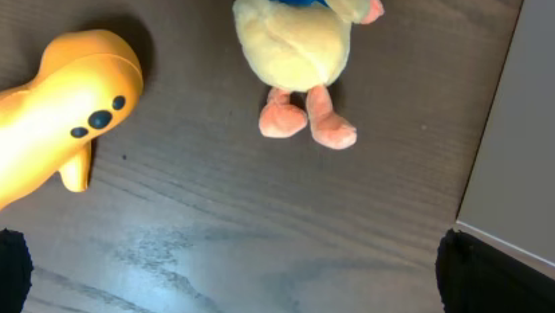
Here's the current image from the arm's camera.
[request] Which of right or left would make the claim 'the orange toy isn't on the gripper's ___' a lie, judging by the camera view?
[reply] left
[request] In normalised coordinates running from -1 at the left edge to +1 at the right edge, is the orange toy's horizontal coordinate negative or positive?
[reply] negative
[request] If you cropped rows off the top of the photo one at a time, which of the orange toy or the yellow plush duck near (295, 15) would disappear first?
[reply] the yellow plush duck
